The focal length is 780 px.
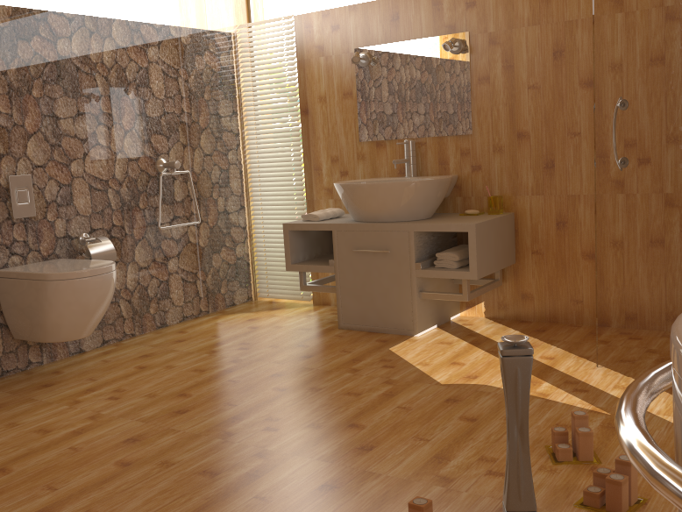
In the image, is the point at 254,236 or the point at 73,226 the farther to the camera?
the point at 254,236

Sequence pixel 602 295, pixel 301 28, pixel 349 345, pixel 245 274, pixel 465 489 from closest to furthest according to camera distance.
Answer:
1. pixel 465 489
2. pixel 602 295
3. pixel 349 345
4. pixel 301 28
5. pixel 245 274

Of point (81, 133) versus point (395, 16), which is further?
point (395, 16)

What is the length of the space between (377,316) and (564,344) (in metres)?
0.94

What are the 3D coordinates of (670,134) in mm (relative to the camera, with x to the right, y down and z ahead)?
(1298, -479, 3119)

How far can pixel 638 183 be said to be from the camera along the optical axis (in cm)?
310

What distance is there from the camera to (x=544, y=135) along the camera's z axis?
3.92 m

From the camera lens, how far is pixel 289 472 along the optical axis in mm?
2360

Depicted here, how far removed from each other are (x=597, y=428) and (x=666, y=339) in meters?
0.85

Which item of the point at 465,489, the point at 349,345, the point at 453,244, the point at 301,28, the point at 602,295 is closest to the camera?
the point at 465,489

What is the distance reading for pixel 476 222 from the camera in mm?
3720

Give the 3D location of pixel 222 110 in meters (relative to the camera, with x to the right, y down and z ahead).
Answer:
(-0.73, -0.90, 4.78)

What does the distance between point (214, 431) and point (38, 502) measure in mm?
670

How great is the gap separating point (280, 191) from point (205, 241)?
568 mm

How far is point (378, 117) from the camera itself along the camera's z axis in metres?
4.41

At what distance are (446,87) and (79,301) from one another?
7.13 ft

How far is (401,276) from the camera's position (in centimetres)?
392

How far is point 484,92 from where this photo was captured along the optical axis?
405cm

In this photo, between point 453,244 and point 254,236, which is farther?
point 254,236

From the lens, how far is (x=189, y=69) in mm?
4542

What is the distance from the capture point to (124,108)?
4140 millimetres

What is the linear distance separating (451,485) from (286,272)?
289 centimetres

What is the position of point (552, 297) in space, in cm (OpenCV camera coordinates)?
(108, 21, 402)
